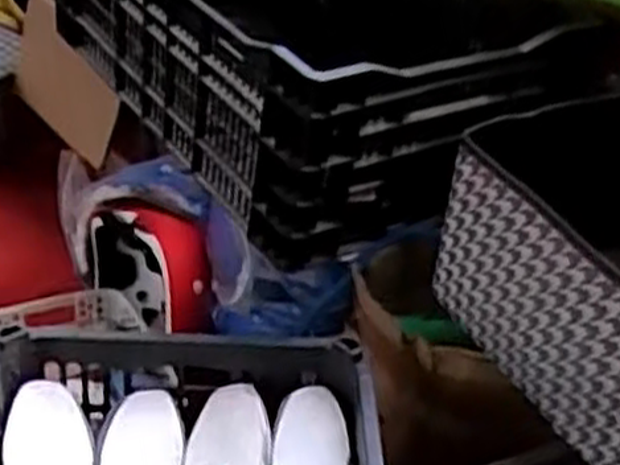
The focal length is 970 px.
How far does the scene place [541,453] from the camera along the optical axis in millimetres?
793

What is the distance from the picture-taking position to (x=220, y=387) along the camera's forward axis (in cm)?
92.7

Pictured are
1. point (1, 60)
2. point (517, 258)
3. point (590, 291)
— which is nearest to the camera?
point (590, 291)

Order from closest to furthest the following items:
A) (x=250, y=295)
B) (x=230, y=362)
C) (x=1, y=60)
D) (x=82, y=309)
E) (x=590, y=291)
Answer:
1. (x=590, y=291)
2. (x=230, y=362)
3. (x=250, y=295)
4. (x=82, y=309)
5. (x=1, y=60)

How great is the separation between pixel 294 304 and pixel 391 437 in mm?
197

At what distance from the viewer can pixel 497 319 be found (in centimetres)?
84.4

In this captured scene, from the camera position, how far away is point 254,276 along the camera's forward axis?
43.77 inches

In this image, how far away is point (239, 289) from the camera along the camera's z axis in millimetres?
1116

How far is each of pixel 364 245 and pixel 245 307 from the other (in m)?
0.172

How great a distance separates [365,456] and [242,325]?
36.6 cm

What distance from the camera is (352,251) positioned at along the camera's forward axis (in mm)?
1041

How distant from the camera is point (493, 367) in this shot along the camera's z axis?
0.893 m

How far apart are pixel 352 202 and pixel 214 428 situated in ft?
0.863

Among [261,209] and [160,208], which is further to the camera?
[160,208]

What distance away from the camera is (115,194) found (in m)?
1.312

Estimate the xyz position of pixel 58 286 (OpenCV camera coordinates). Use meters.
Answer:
(-0.356, 0.076, 1.392)

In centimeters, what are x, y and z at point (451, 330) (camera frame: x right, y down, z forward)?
(15.1, 10.5, 104.1)

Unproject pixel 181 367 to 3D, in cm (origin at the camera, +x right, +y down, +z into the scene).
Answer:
(-12.2, 12.8, 93.2)

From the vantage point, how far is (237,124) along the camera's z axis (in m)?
1.077

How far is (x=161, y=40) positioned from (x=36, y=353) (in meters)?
0.418

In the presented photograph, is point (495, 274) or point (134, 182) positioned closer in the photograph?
point (495, 274)

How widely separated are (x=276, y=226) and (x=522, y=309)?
0.285m

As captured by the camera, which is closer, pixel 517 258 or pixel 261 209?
pixel 517 258
